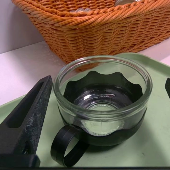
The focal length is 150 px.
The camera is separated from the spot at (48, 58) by 301 millimeters.
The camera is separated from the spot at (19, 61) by 296 millimeters.
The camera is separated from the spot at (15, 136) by 70 millimeters.
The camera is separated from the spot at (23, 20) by 323 millimeters.
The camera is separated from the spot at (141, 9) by 205 millimeters.
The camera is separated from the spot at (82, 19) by 176 millimeters.
